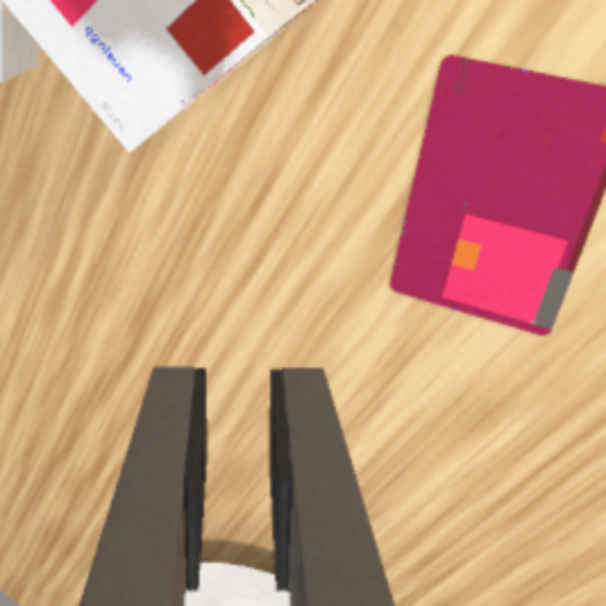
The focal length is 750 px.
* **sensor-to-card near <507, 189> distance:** 231 mm
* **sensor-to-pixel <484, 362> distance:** 271 mm
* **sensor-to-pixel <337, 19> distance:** 217 mm
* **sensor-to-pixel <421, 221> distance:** 246 mm
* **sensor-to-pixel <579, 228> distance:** 231 mm
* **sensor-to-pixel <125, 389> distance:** 341 mm
